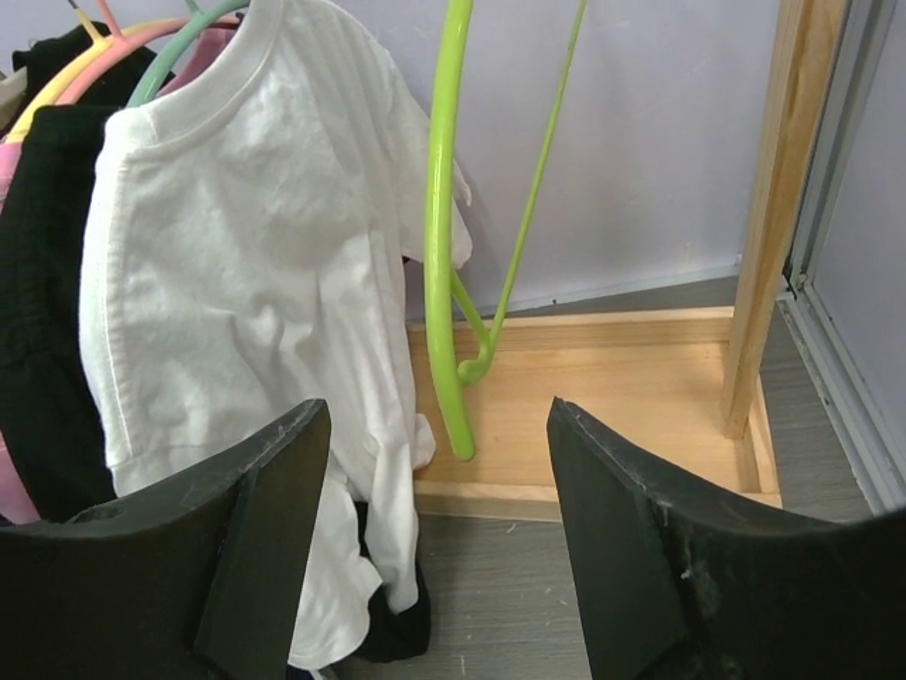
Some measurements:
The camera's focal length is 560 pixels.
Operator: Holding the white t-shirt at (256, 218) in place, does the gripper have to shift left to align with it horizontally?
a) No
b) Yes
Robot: b
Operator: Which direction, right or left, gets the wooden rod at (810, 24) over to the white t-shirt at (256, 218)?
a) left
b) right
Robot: a
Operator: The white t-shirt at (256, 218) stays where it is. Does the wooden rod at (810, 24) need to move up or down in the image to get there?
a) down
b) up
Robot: a
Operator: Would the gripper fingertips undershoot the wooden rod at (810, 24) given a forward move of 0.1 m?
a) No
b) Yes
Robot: b
